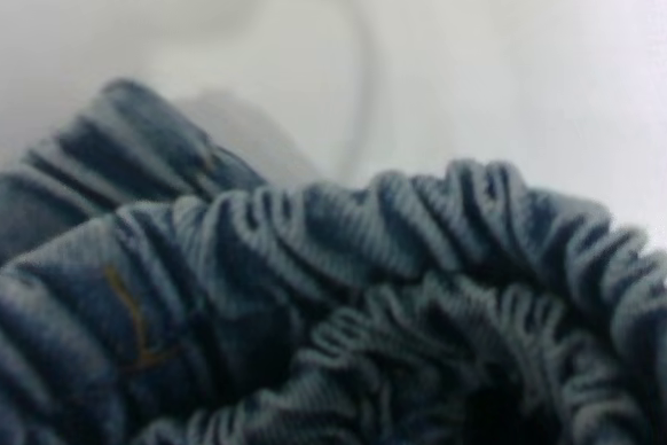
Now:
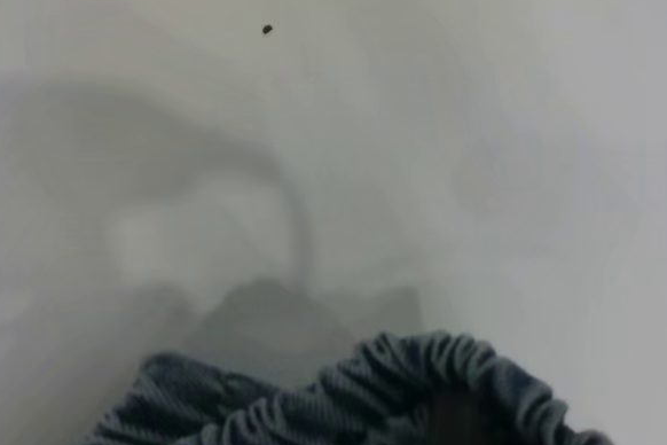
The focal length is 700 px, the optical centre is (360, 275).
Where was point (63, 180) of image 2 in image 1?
out of view
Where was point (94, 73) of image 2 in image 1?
out of view
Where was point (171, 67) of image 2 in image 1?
out of view
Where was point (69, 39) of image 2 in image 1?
out of view
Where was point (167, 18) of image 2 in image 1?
out of view
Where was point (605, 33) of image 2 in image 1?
out of view
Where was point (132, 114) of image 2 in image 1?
out of view
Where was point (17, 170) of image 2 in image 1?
out of view
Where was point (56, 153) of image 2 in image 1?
out of view
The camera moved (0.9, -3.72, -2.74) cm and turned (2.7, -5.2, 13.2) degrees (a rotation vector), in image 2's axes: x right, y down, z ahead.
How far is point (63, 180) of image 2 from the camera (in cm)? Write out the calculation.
Match in image 1: out of view, so can't triangulate
Depth by eye ≈ 13.2 cm
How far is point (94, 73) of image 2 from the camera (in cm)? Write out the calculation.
Match in image 1: out of view, so can't triangulate
Depth by eye ≈ 13.8 cm
